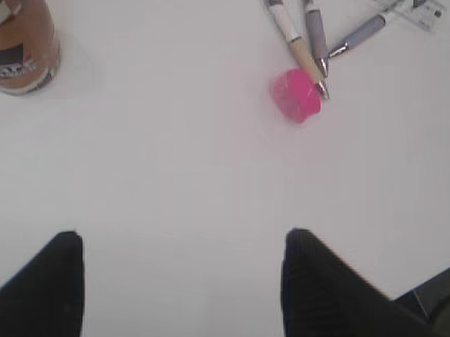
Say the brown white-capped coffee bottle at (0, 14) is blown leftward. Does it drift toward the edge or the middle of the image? the edge
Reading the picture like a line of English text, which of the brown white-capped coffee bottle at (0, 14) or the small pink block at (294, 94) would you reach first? the brown white-capped coffee bottle
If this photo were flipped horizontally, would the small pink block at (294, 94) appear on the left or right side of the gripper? left
